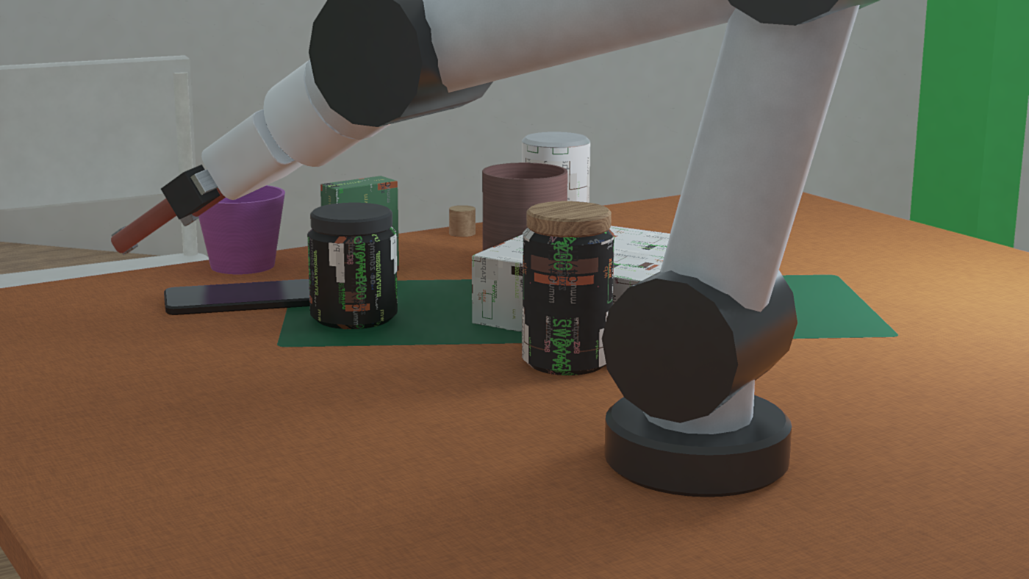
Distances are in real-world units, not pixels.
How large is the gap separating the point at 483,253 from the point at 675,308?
399mm

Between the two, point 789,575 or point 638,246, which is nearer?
point 789,575

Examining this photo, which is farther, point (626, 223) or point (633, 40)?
point (626, 223)

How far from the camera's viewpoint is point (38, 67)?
2732mm

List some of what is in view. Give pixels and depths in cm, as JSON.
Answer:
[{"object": "cylinder", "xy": [462, 220], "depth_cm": 163.4}, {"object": "jar", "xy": [352, 265], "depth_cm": 129.2}]

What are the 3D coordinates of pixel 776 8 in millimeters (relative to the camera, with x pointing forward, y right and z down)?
(866, 152, -163)

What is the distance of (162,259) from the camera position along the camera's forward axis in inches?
115.00

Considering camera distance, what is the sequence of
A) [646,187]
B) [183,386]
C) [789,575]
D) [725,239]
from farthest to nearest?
[646,187]
[183,386]
[725,239]
[789,575]

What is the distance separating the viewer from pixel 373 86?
102.3 cm

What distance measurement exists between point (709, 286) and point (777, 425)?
0.384 ft

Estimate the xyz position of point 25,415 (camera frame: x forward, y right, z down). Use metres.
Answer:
(1.107, -0.363, 0.094)

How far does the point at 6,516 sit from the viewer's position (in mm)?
937

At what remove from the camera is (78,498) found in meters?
0.963

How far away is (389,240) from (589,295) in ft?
0.716

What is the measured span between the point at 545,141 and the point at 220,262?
36.7cm

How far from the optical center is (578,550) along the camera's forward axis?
0.893m

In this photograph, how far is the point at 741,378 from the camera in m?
0.953

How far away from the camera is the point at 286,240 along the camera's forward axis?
4607 mm
